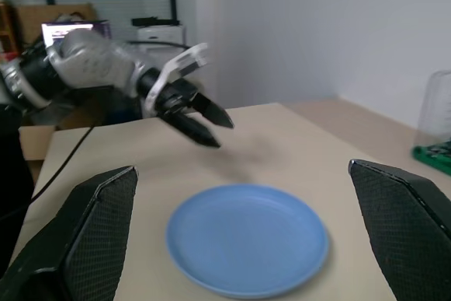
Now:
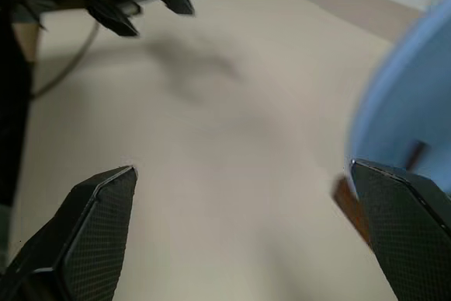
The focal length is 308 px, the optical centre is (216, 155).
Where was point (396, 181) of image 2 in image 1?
on the gripper
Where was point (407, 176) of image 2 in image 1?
on the gripper
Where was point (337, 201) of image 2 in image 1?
out of view
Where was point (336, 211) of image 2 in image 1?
out of view
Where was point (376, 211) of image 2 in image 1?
on the gripper
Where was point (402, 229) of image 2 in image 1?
on the gripper
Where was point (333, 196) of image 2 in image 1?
out of view
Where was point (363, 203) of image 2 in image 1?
on the gripper
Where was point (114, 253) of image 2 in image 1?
on the gripper
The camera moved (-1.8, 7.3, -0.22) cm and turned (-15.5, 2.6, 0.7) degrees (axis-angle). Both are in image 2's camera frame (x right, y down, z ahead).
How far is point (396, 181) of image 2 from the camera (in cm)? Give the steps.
Same point in image 1: it moves with the camera, so can't triangulate
Estimated depth ~ 7.7 cm
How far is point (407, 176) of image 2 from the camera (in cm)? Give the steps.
Same point in image 1: it moves with the camera, so can't triangulate
Estimated depth ~ 7.8 cm
